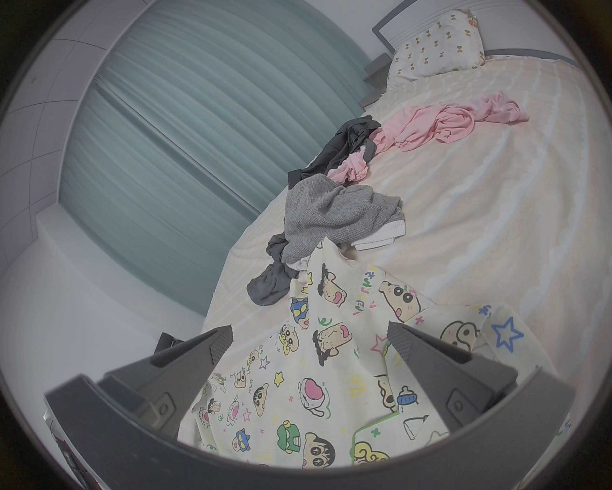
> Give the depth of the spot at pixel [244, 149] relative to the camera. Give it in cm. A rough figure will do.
Approx. 115 cm
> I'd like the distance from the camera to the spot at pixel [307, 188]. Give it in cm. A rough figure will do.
Approx. 31 cm
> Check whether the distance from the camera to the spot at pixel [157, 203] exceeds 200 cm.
No
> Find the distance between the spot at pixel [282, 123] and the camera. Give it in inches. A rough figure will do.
Approx. 43 in
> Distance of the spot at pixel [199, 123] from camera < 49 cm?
No
